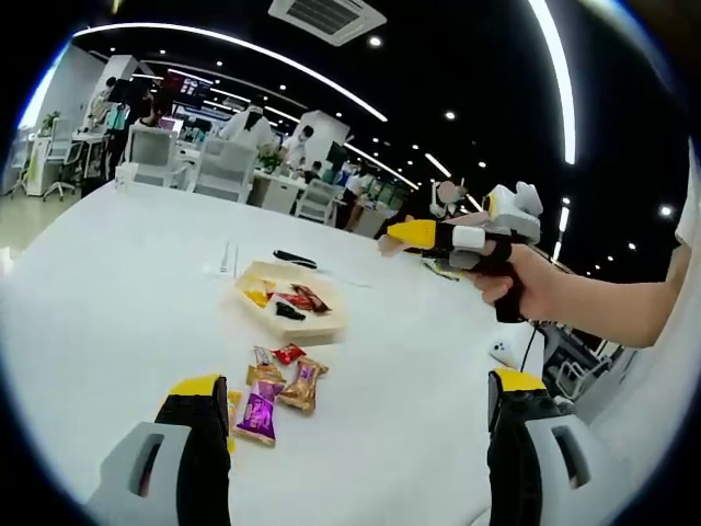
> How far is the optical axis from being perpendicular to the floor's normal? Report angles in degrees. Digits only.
17
